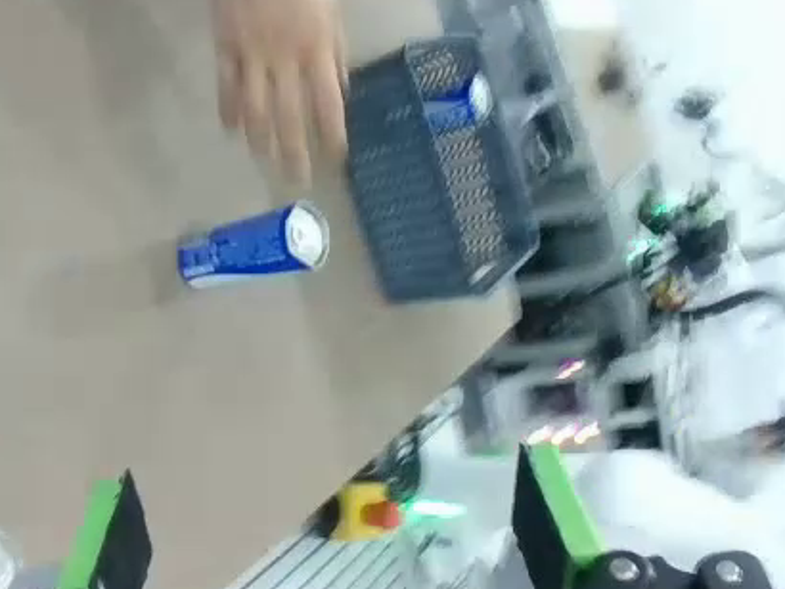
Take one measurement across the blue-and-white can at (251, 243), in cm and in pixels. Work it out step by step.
Physical size ~ 4.7 cm
Opposite edges: (248, 218), (257, 275)
Size in pixels = sqrt((257 - 248)**2 + (275 - 218)**2) = 58 px
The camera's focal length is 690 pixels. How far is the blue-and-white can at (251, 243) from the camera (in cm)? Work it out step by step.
Depth = focal length * physical size / size in pixels = 690 * 4.7 / 58 = 55.9 cm
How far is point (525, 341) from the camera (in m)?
2.942
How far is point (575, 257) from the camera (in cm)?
280.5
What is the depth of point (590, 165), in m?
2.390
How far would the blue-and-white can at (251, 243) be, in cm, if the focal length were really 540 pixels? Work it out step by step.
Depth = focal length * physical size / size in pixels = 540 * 4.7 / 58 = 43.8 cm
